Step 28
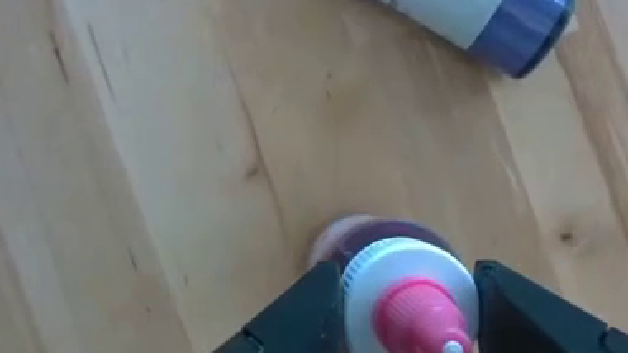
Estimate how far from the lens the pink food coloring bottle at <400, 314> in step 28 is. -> about 0.09 meters
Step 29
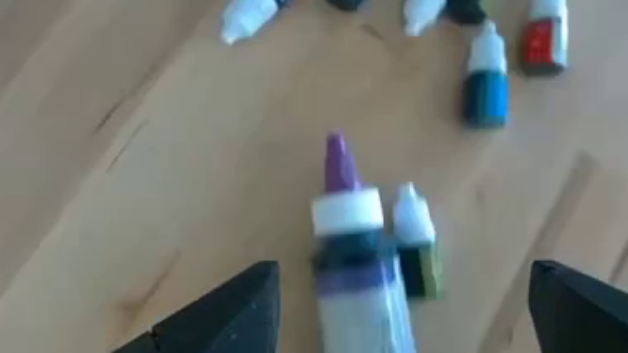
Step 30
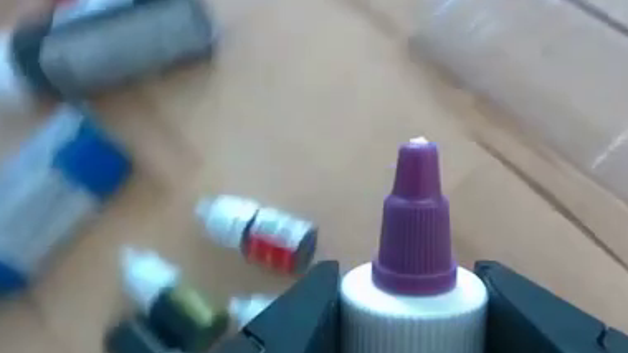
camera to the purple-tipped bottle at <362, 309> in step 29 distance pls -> about 0.20 meters
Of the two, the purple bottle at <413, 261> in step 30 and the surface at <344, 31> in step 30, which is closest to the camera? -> the purple bottle at <413, 261> in step 30
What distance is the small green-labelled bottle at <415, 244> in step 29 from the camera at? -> about 0.22 meters
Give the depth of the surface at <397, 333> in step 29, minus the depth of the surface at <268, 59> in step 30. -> -0.06 meters
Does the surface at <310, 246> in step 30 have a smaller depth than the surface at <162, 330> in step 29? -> no
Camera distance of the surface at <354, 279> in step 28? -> about 0.10 meters
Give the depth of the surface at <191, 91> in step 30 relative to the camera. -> about 0.26 meters
